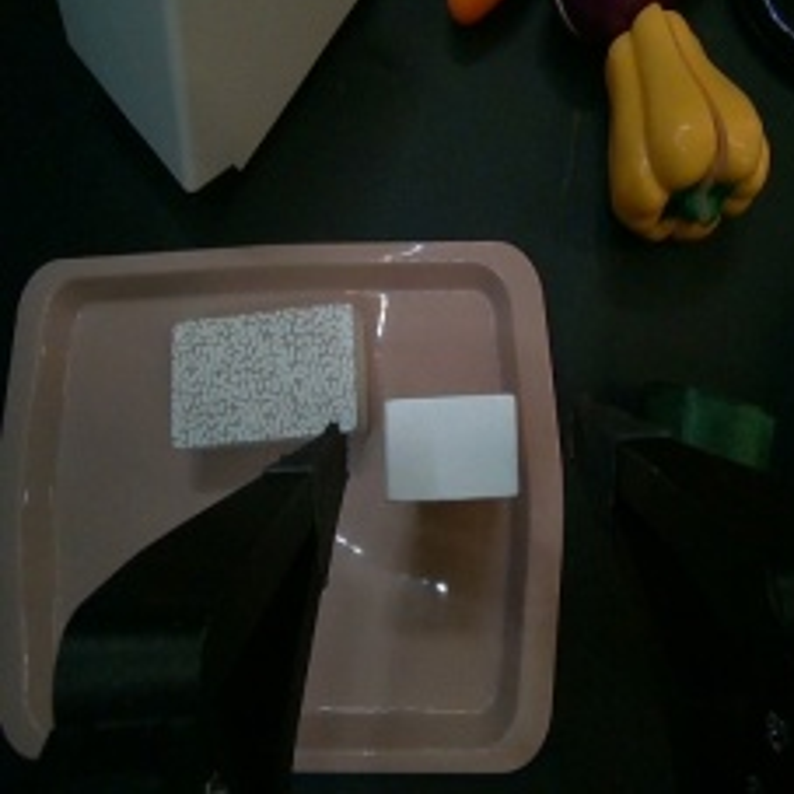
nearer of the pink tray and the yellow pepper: the yellow pepper
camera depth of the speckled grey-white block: 0.180 m
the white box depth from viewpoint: 0.168 m
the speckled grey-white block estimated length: 0.061 m
